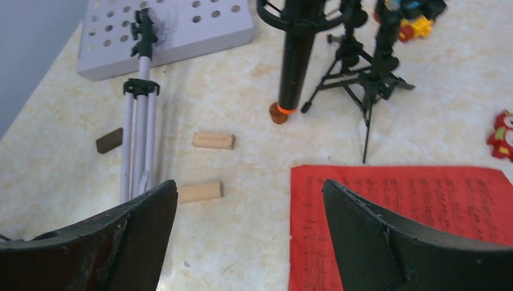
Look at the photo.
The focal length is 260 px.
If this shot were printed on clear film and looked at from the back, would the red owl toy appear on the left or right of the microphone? left
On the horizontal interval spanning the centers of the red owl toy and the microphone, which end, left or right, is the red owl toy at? right
